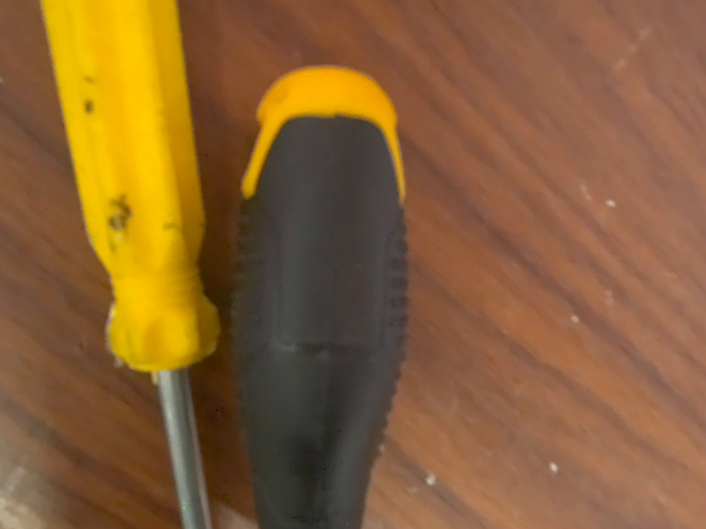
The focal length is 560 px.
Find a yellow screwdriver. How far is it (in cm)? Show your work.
Position in the image: (114, 70)
Edges: (86, 229), (203, 206)
Size in pixels = √((203 - 86)² + (229 - 206)²) = 119 px
Physical size ≈ 1.7 cm
Distance from the camera = focal length · physical size / size in pixels = 560 · 1.7 / 119 = 8.0 cm
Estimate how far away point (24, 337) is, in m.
0.094
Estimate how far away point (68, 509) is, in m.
0.102
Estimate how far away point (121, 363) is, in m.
0.099
